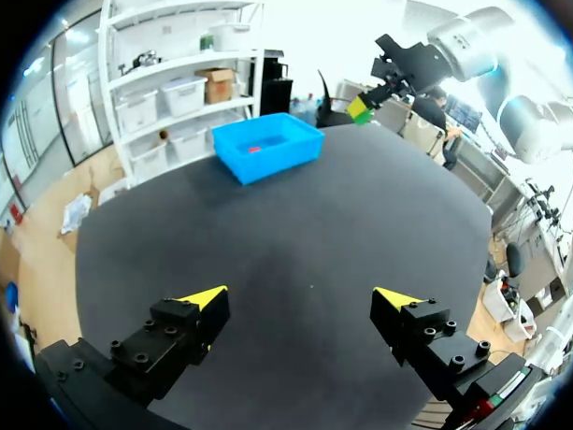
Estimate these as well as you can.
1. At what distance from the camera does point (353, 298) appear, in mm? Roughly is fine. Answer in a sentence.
Point (353, 298) lies at roughly 257 millimeters from the camera.
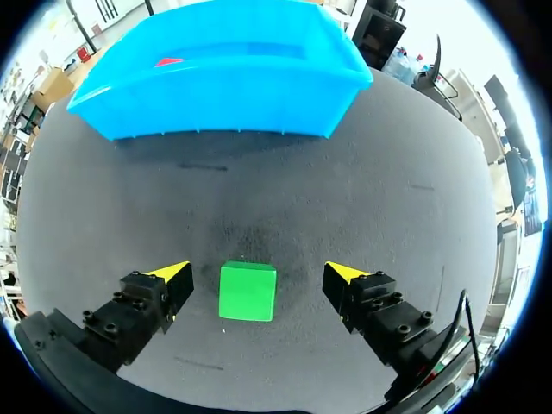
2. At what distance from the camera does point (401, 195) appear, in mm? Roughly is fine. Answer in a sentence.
Point (401, 195) lies at roughly 127 millimeters from the camera.
